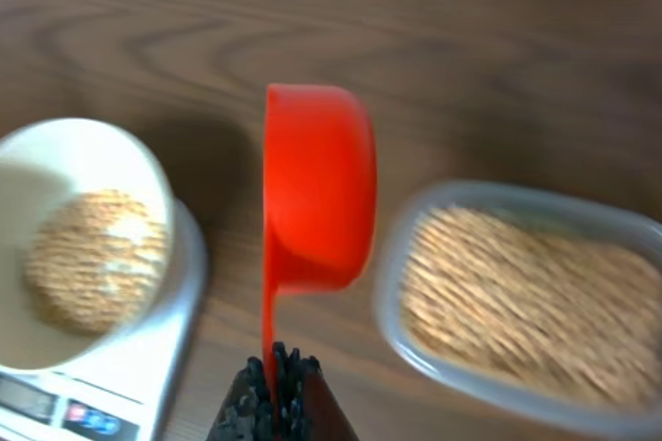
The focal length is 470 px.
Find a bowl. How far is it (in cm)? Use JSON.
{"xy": [587, 220], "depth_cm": 26.6}
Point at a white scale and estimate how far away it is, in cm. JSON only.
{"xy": [80, 414], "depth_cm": 35.3}
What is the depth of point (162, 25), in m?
0.460
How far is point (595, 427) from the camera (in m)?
0.236
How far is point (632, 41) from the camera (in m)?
0.356
